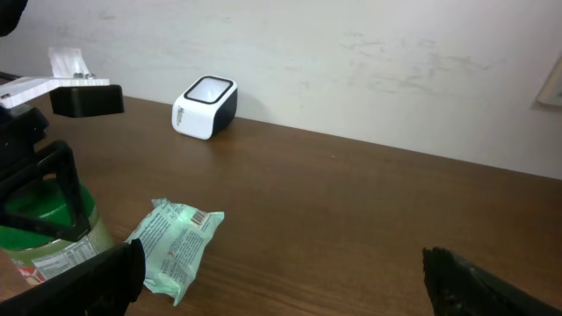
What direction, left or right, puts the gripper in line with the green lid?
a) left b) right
a

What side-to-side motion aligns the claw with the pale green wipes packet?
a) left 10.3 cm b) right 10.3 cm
a

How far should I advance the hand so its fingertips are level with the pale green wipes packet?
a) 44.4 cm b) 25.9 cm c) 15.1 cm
c

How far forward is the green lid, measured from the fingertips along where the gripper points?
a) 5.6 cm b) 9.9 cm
b

